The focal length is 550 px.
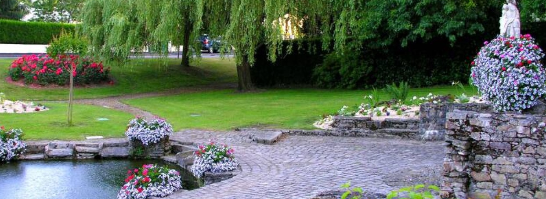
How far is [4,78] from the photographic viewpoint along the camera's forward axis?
21610 mm

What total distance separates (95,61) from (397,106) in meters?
13.0

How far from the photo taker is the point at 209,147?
376 inches

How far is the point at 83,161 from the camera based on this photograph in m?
11.2

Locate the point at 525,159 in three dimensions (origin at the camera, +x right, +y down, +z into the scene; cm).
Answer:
(314, 75, 701)

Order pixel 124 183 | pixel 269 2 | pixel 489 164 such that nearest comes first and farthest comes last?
pixel 489 164, pixel 124 183, pixel 269 2

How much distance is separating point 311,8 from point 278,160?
35.7 ft

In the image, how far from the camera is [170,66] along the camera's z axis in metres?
27.9

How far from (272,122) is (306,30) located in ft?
25.8

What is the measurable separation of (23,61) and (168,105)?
773 cm

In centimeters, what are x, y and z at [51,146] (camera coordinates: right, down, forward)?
(-470, 99, 1143)

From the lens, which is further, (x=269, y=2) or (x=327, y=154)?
(x=269, y=2)

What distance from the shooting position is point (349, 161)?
997cm

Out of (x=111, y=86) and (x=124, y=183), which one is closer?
(x=124, y=183)

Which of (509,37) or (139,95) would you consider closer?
(509,37)

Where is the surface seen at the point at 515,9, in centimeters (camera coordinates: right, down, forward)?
(441, -164, 1020)

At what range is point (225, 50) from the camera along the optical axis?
19905mm

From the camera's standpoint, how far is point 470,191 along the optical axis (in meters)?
7.26

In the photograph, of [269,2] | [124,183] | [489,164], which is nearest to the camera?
[489,164]

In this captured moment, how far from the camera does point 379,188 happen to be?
7772mm

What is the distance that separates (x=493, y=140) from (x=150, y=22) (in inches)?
588

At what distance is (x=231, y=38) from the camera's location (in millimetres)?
19269

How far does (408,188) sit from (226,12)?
16684 millimetres
